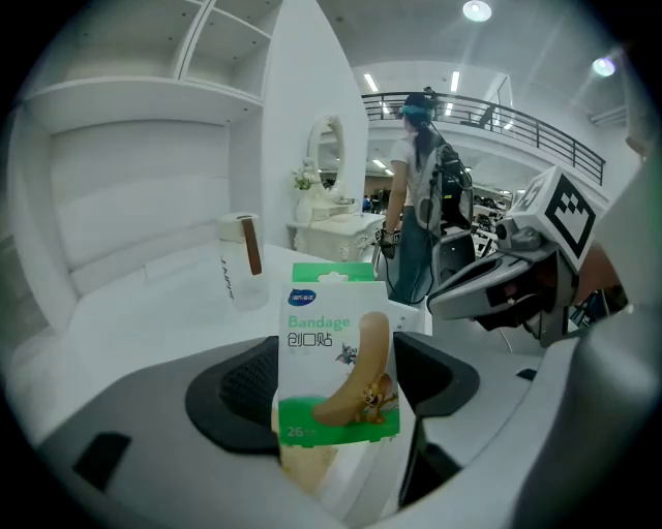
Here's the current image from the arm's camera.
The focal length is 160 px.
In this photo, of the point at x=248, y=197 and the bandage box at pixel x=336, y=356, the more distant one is the point at x=248, y=197.
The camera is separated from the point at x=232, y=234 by 8 inches.
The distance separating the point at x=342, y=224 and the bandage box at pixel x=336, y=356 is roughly 38 inches.
